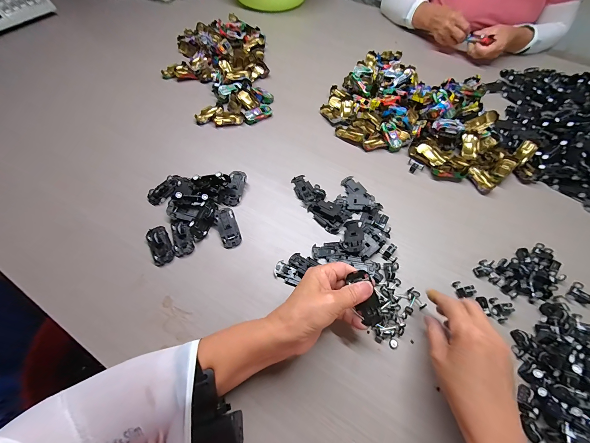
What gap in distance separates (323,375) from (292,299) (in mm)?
120

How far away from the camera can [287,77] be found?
1.252 meters

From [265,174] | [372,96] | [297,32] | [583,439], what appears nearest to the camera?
[583,439]

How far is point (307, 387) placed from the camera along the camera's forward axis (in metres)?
0.314

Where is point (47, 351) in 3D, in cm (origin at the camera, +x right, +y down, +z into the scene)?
(-70.9, 37.1, 72.5)

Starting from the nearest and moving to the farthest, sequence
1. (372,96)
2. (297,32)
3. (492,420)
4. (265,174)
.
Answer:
(492,420) → (265,174) → (372,96) → (297,32)

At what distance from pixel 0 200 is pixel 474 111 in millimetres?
1467

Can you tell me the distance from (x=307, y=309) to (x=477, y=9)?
1.013 meters

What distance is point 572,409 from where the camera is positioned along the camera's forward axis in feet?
0.924

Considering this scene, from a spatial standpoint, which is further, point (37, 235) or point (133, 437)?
point (37, 235)

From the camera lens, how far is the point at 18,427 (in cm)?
22.5

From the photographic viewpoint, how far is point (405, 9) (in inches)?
29.61

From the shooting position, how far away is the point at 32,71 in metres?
0.735

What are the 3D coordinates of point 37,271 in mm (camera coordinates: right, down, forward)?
(-1303, 255, 1281)

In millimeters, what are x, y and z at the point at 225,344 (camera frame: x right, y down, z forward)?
(-72, 128, 263)

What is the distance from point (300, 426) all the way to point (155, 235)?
1.071ft

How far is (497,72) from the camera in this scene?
2.275 feet

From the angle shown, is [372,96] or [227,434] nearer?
[227,434]

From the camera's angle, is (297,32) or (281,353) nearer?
(281,353)

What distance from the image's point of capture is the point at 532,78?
2.080 ft

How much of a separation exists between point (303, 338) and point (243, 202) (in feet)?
0.839

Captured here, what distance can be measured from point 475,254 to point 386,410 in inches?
10.64

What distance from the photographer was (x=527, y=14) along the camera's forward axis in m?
0.742
